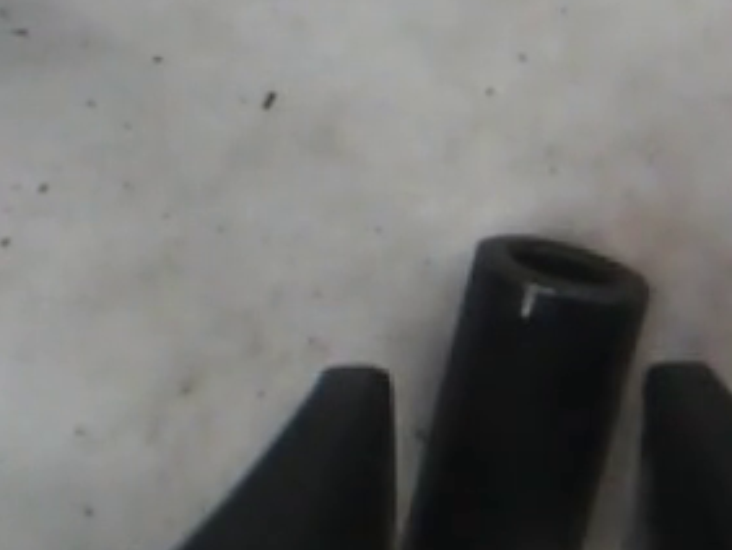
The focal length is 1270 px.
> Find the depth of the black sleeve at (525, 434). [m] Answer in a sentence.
The depth is 0.122 metres.
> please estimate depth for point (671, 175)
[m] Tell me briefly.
Depth: 0.128 metres.
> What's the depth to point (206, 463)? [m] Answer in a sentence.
The depth is 0.145 metres.
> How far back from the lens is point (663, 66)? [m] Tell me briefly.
Roughly 0.125 metres.
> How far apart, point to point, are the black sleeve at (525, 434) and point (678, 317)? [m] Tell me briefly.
0.022 metres
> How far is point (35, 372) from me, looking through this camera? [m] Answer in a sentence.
Its depth is about 0.146 metres.
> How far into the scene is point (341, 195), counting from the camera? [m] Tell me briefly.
0.135 metres, roughly.
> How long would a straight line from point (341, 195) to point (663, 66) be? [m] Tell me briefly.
Close to 0.036 metres.
